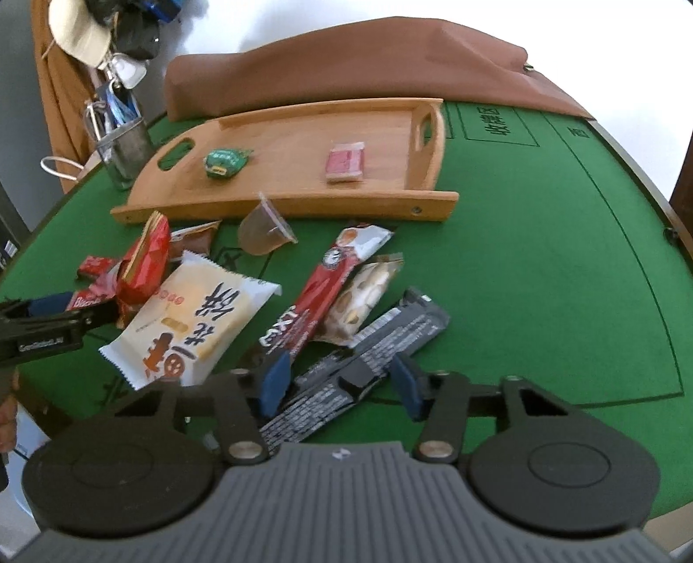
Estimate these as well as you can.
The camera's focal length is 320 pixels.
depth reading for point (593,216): 235 millimeters
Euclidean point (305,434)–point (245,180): 269 millimeters
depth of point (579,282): 192 millimeters
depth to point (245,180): 326 millimeters
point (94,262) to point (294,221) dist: 222 millimeters
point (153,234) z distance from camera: 200 millimeters
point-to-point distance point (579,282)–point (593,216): 94 millimeters
